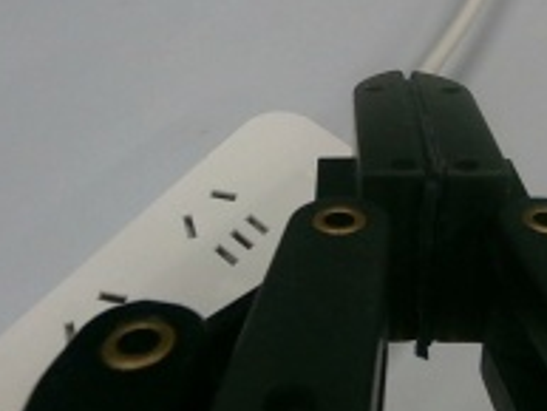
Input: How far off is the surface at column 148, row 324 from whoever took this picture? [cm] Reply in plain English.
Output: The surface at column 148, row 324 has a depth from the camera of 7 cm.
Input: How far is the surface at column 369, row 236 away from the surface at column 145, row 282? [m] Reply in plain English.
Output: Measured point to point, the surface at column 369, row 236 and the surface at column 145, row 282 are 0.12 m apart.
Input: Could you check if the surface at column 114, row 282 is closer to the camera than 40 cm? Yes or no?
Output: Yes
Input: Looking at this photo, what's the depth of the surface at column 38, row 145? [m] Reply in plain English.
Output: Relative to the camera, the surface at column 38, row 145 sits at a depth of 0.24 m.
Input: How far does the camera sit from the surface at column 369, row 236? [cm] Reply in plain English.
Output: From the viewpoint of this photo, the surface at column 369, row 236 is 7 cm away.
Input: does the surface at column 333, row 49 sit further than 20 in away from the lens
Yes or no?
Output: No
